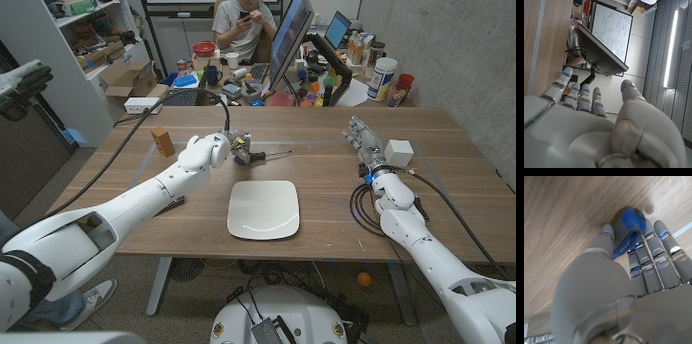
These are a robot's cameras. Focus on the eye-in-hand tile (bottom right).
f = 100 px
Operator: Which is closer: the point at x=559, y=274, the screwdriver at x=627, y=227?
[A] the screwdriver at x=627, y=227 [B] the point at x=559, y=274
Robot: [A] the screwdriver at x=627, y=227
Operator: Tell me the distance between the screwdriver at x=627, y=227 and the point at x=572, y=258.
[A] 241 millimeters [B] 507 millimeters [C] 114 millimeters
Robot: [C] 114 millimeters
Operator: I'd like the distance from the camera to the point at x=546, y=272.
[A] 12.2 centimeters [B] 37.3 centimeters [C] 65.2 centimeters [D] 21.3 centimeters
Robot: [D] 21.3 centimeters
